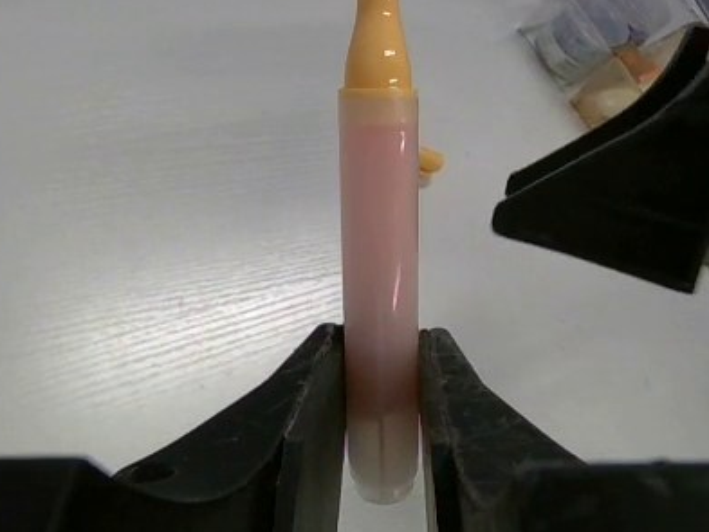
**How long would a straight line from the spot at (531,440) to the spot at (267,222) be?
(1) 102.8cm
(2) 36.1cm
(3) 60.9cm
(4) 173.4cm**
2

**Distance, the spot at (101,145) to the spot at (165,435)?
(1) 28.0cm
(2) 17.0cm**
2

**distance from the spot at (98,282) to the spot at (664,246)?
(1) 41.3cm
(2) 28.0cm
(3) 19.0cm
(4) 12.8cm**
2

